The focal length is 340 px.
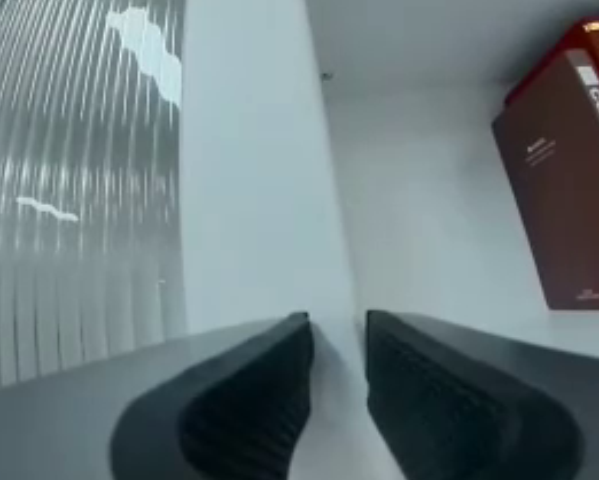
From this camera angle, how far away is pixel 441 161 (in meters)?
0.381

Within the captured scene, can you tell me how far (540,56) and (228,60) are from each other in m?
0.409

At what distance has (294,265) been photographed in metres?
0.124

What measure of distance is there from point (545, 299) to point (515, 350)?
1.219 feet

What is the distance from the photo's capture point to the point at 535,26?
0.889ft

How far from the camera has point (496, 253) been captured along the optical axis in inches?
14.54

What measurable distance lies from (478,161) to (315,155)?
33.9 centimetres

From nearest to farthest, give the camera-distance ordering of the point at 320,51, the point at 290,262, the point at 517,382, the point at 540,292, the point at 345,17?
the point at 517,382, the point at 290,262, the point at 345,17, the point at 320,51, the point at 540,292

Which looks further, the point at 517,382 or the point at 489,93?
the point at 489,93

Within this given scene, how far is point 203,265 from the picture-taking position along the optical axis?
0.127 m

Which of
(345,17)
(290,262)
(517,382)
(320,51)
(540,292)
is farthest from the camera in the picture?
(540,292)

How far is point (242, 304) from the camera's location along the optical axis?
0.414ft

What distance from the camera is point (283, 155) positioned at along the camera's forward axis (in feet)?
0.404

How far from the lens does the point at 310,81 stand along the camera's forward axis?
122 mm

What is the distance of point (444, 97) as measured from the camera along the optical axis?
38.8 cm

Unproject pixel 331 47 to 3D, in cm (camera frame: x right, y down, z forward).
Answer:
(2.8, -17.9, 28.9)

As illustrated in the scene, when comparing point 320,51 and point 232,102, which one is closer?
point 232,102

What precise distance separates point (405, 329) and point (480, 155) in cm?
36.7

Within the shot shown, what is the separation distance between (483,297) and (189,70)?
1.215 feet

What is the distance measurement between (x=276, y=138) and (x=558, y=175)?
32.0 cm

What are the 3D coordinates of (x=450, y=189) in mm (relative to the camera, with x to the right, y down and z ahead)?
(175, -53, 378)

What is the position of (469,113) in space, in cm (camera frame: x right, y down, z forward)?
(21.6, -15.3, 38.6)
